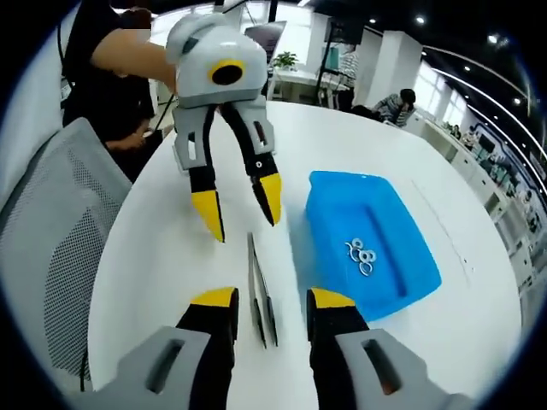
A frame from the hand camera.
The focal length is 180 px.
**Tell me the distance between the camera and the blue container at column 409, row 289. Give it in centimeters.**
14.9 centimetres

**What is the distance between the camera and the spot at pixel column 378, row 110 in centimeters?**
161.2 centimetres

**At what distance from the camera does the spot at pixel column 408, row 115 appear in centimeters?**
137.0 centimetres

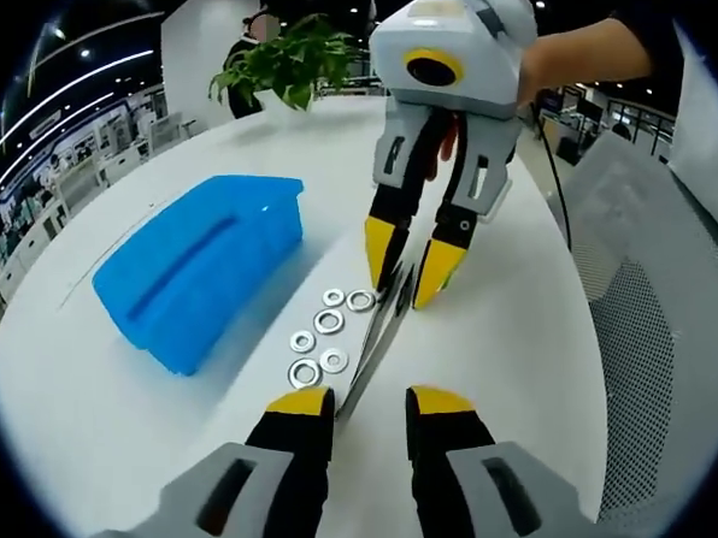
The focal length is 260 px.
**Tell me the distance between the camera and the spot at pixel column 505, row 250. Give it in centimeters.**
20.6 centimetres

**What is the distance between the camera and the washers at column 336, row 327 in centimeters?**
15.2 centimetres

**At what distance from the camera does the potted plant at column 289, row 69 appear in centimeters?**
44.9 centimetres

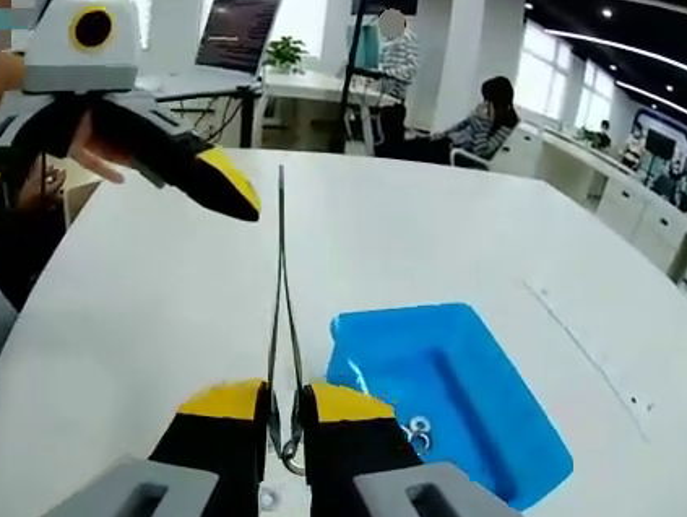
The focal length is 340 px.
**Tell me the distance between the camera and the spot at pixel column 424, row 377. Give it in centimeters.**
26.2 centimetres

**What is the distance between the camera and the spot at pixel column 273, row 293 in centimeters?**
31.4 centimetres

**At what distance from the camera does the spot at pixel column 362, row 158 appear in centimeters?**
73.6 centimetres

